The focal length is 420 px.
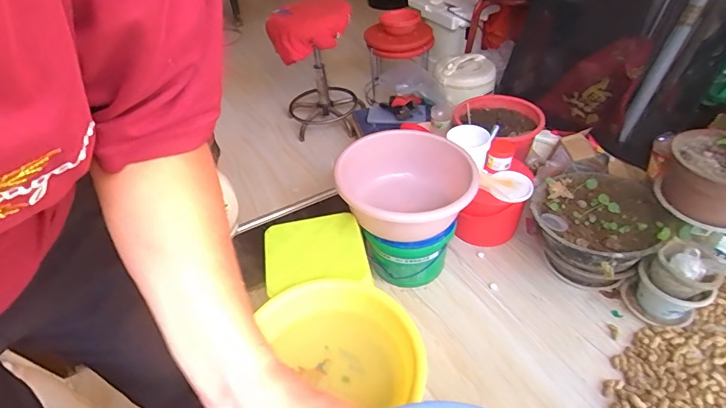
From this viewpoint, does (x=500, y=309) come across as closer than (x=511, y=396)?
No

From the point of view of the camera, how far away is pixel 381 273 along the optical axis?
4.130 ft

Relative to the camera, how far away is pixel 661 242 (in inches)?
40.16

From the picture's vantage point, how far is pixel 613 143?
5.182 ft

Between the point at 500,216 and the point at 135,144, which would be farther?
the point at 500,216

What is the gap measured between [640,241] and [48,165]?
121.1cm

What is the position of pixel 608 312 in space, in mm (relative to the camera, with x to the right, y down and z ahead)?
(671, 295, 1150)

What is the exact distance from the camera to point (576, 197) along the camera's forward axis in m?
1.263

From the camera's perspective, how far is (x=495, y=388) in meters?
1.031

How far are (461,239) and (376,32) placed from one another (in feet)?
4.301

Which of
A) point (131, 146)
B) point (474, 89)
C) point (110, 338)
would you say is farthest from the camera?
point (474, 89)

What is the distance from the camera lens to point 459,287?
127.0 cm

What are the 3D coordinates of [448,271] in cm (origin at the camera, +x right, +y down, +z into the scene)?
(26.8, 21.0, 131.6)

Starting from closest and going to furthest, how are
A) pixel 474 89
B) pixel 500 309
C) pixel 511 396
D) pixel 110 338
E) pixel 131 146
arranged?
pixel 131 146 → pixel 110 338 → pixel 511 396 → pixel 500 309 → pixel 474 89

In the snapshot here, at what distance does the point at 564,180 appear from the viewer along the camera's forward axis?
1272 mm

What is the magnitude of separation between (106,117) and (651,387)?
1210 mm

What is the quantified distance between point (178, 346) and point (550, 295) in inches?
46.05

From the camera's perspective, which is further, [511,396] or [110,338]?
[511,396]

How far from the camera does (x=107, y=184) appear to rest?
0.853 feet

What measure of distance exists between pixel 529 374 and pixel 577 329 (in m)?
0.195

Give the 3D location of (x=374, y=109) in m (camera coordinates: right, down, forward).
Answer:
(0.050, -0.413, 1.848)

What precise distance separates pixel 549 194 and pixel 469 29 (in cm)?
119.5

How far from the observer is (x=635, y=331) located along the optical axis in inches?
42.95
